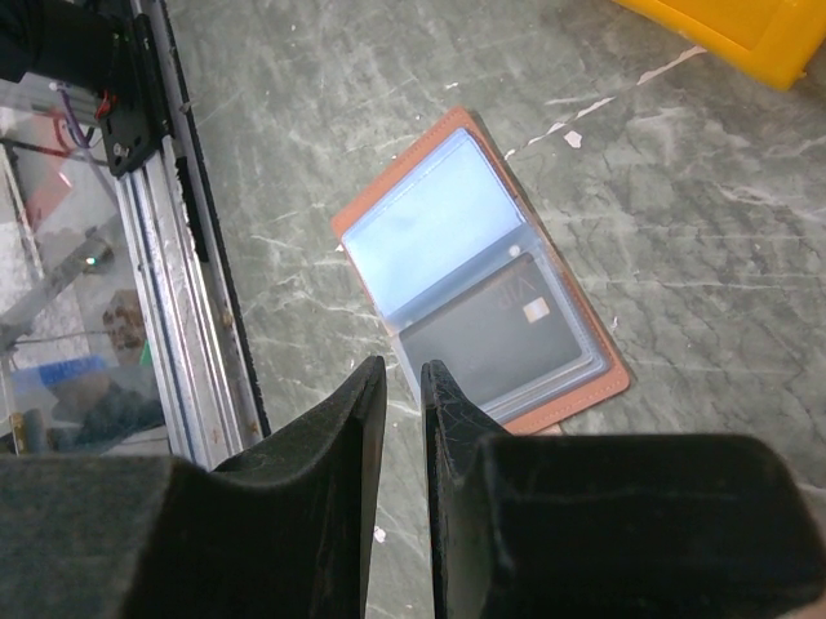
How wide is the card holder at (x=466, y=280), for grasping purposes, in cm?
9.9
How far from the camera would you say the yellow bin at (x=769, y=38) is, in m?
0.158
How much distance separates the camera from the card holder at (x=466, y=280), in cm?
25.4
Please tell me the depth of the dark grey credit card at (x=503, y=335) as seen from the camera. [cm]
24.1
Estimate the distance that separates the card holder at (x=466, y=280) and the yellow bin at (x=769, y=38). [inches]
5.8
